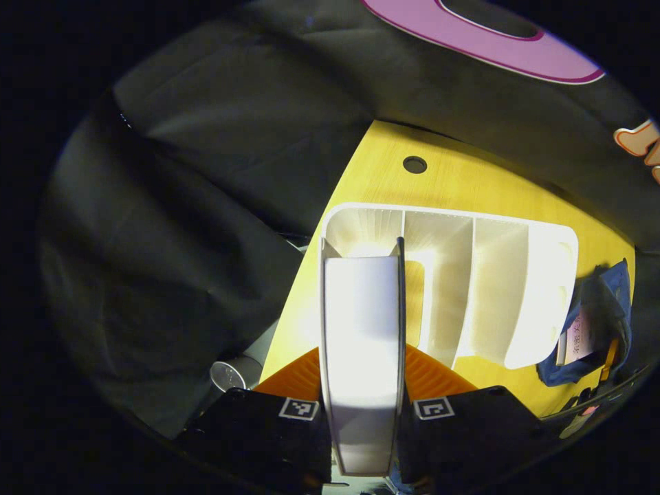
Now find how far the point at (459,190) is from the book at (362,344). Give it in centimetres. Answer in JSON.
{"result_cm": 46.4}
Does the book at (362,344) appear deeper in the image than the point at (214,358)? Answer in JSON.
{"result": false}
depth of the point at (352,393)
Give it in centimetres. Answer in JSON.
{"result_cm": 9.0}
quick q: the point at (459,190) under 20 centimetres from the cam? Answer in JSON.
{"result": false}
